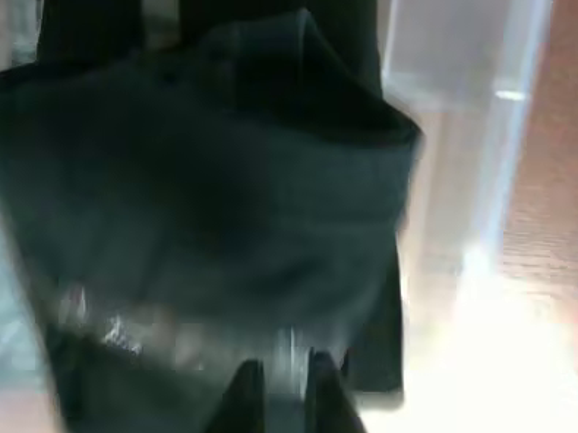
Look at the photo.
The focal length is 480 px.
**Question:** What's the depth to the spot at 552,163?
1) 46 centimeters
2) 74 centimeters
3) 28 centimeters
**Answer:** 3) 28 centimeters

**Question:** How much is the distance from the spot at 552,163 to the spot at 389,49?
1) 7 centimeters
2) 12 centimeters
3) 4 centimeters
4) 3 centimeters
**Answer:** 2) 12 centimeters

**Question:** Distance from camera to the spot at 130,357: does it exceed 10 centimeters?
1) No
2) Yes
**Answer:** 2) Yes

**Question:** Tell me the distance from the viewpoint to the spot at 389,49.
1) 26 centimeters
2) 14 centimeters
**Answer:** 1) 26 centimeters

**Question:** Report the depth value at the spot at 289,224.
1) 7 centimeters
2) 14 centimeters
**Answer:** 2) 14 centimeters

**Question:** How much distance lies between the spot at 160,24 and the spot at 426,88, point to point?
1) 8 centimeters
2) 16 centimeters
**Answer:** 2) 16 centimeters

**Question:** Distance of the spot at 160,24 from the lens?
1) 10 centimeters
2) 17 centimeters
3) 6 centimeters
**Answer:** 2) 17 centimeters

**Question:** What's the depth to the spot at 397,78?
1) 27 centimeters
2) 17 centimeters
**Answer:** 1) 27 centimeters

